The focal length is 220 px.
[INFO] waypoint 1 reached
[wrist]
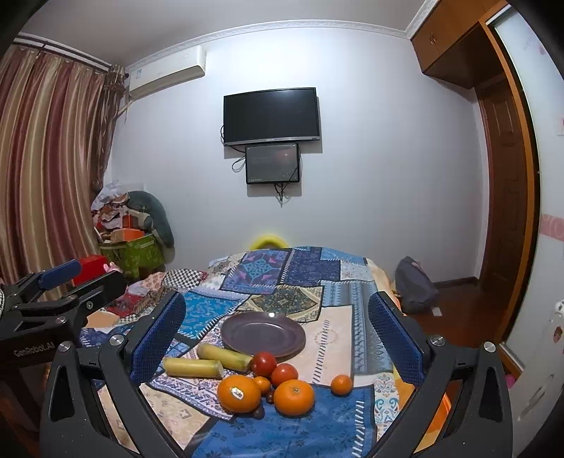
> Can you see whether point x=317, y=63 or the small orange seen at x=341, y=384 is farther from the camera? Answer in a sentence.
Of point x=317, y=63 and the small orange seen at x=341, y=384, the more distant from the viewpoint is point x=317, y=63.
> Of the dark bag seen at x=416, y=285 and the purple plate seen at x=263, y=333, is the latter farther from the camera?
No.
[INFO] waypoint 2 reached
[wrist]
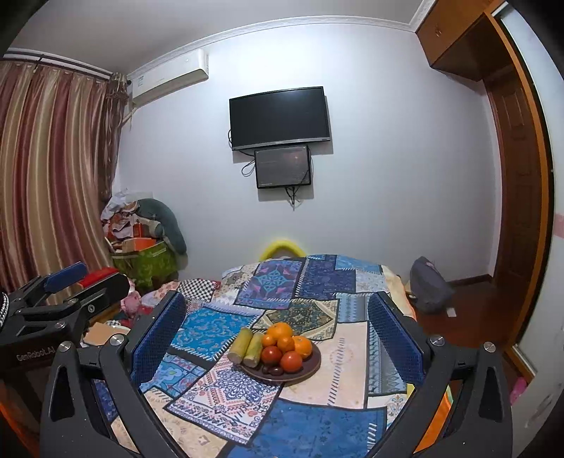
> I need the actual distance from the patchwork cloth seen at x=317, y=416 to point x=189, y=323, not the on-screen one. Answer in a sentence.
Measured in 3D, the distance from the patchwork cloth seen at x=317, y=416 to point x=189, y=323 is 0.54 m.
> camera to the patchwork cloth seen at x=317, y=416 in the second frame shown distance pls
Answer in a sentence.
The depth of the patchwork cloth seen at x=317, y=416 in the second frame shown is 0.28 m.
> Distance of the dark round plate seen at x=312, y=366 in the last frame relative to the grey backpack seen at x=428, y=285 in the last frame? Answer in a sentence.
As the crow flies, the grey backpack seen at x=428, y=285 in the last frame to the dark round plate seen at x=312, y=366 in the last frame is 1.40 m.
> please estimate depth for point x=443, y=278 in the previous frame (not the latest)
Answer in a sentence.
The camera's distance to point x=443, y=278 in the previous frame (not the latest) comes out to 1.61 m.
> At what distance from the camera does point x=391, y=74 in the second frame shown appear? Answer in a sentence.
The camera sees point x=391, y=74 in the second frame shown at a depth of 1.24 m.
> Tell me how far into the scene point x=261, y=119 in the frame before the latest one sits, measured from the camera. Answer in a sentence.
Relative to the camera, point x=261, y=119 in the frame before the latest one sits at a depth of 1.48 m.
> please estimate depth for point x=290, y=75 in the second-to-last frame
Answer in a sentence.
Looking through the camera, point x=290, y=75 in the second-to-last frame is about 1.44 m away.
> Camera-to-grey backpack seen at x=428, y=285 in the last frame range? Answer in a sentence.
The estimated depth of the grey backpack seen at x=428, y=285 in the last frame from the camera is 1.31 m.
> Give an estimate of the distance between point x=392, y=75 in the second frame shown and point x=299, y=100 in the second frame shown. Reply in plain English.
Straight-line distance, point x=392, y=75 in the second frame shown to point x=299, y=100 in the second frame shown: 0.86 m.
